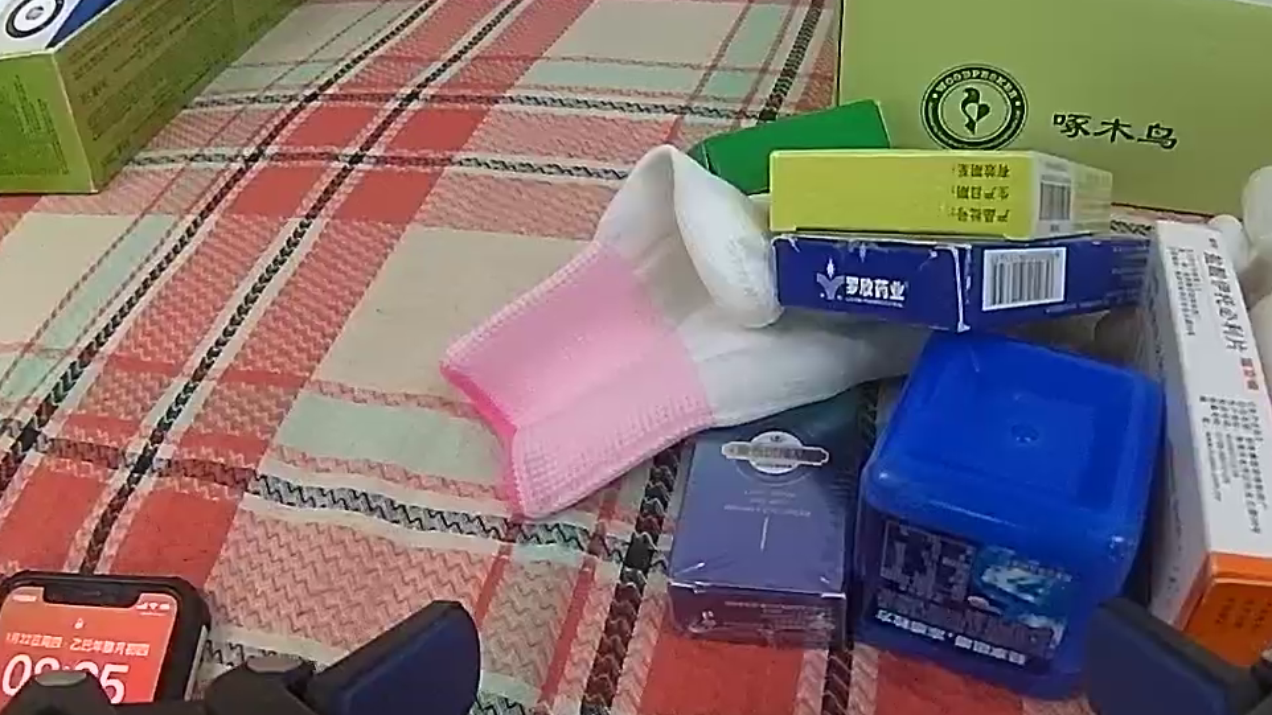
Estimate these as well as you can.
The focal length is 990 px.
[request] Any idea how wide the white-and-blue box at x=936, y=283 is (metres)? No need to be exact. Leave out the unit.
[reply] 0.02
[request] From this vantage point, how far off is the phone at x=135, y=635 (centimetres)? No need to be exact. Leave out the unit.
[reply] 19
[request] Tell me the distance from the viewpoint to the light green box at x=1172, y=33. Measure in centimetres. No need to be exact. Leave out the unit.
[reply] 28
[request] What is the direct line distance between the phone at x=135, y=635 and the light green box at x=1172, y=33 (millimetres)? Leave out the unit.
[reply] 341
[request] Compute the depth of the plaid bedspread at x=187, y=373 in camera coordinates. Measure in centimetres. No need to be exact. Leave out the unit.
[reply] 26
